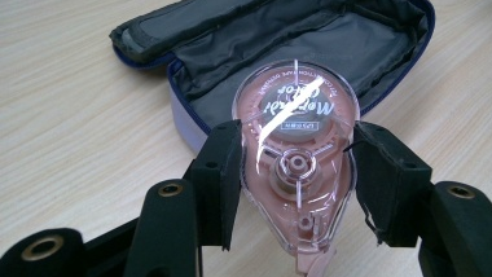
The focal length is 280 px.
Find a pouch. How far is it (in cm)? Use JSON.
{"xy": [347, 22], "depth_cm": 27.6}
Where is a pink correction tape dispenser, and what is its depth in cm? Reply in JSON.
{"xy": [295, 109], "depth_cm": 10.6}
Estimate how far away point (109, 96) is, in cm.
23.4
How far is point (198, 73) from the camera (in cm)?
22.7
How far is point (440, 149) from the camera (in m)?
0.205
